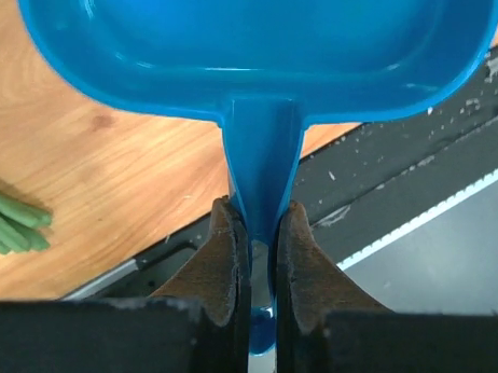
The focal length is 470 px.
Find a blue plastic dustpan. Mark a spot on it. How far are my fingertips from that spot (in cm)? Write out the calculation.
Where the fingertips would meet: pixel (266, 210), depth ≈ 14.9 cm
Blue plastic dustpan: pixel (270, 13), depth ≈ 12.6 cm
Ahead = object depth − fingertip depth = 12.6 − 14.9 = -2.3 cm
Right of the fingertips ≈ 0.1 cm
Down from the fingertips ≈ -5.6 cm
Total distance = √(ahead² + right² + down²) = √((-2.3)² + 0.1² + (-5.6)²) = 6.1 cm
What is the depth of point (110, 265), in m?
0.409
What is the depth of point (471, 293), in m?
0.520
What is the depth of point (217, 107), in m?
0.119
